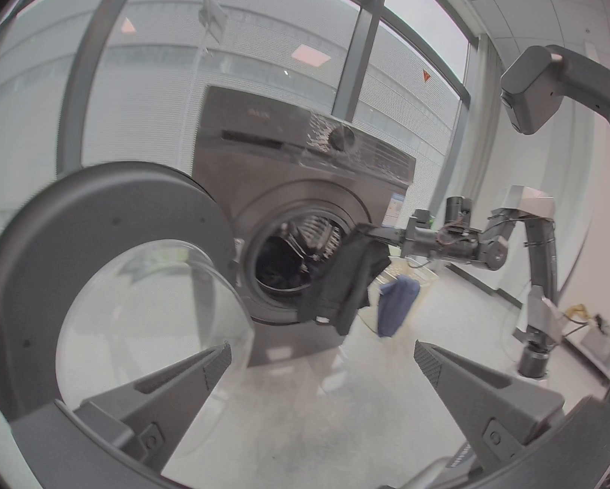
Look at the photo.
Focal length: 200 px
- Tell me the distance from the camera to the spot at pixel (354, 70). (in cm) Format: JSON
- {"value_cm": 96}
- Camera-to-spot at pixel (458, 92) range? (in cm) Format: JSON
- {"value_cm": 128}
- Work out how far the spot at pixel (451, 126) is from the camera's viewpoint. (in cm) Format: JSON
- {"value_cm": 149}
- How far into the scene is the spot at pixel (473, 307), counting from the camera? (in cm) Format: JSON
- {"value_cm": 136}
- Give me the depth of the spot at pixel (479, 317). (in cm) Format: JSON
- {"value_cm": 122}
